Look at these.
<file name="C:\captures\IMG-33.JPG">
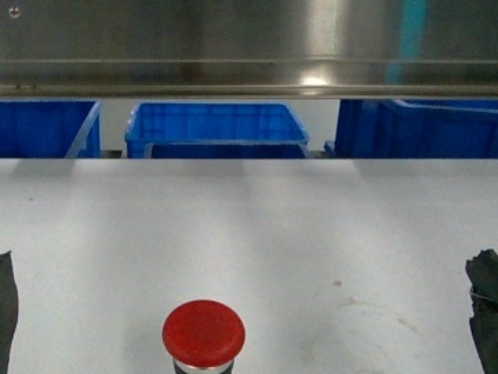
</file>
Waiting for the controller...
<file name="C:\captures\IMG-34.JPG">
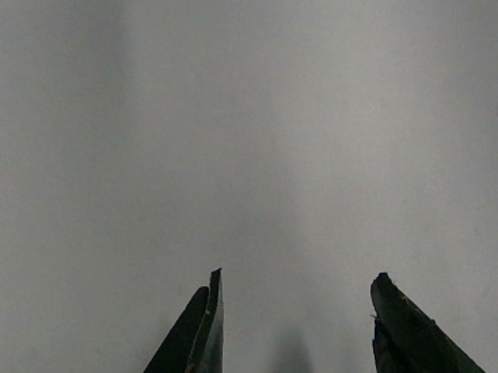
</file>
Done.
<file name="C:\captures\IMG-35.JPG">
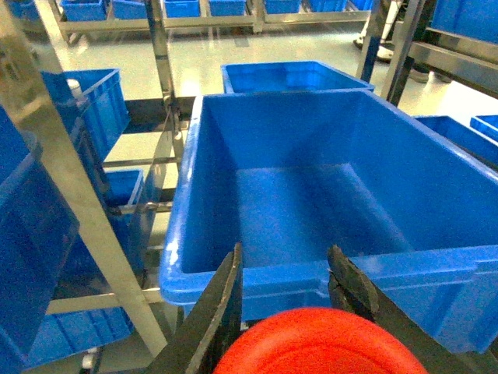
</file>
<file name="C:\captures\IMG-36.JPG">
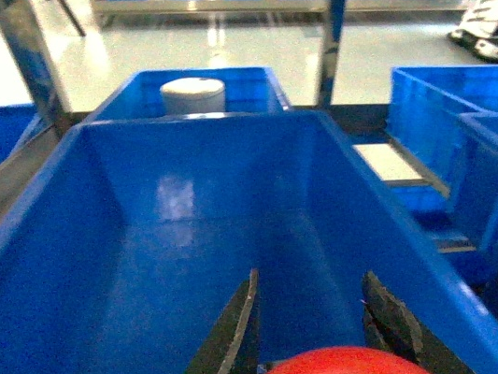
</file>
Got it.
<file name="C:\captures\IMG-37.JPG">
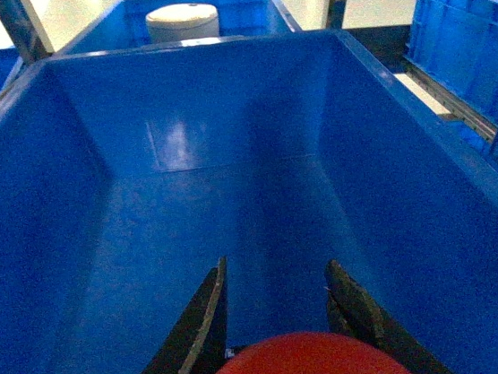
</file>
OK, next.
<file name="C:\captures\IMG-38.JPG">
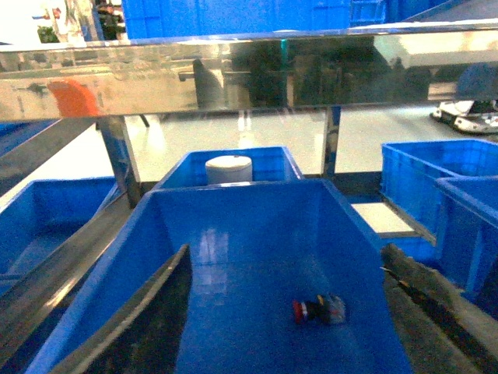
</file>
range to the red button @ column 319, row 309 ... 50 cm
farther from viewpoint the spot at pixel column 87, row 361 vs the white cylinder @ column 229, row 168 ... the white cylinder @ column 229, row 168
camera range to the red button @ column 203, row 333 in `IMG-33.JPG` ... 26 cm
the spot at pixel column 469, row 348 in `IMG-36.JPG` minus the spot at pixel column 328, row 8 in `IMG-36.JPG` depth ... -61 cm
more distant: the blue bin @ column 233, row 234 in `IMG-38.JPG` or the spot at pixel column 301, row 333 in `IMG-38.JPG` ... the blue bin @ column 233, row 234 in `IMG-38.JPG`
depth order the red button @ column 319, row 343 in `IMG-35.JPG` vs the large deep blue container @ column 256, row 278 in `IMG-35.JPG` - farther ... the large deep blue container
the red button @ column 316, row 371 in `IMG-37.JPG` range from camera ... 6 cm
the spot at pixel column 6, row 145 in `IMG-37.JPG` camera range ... 31 cm
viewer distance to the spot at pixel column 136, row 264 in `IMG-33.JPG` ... 40 cm
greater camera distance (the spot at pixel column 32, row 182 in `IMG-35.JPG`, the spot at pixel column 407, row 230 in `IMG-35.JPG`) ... the spot at pixel column 407, row 230 in `IMG-35.JPG`
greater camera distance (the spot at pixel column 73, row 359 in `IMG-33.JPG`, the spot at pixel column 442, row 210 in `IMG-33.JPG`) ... the spot at pixel column 442, row 210 in `IMG-33.JPG`
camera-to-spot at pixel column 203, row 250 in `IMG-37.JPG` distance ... 41 cm
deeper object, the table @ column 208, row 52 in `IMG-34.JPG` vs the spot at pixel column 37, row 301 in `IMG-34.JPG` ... the table @ column 208, row 52 in `IMG-34.JPG`
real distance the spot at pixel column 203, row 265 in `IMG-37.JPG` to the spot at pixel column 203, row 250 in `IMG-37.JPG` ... 2 cm
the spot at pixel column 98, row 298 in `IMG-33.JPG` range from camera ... 37 cm
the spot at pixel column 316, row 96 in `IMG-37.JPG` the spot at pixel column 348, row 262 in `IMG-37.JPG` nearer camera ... the spot at pixel column 348, row 262 in `IMG-37.JPG`
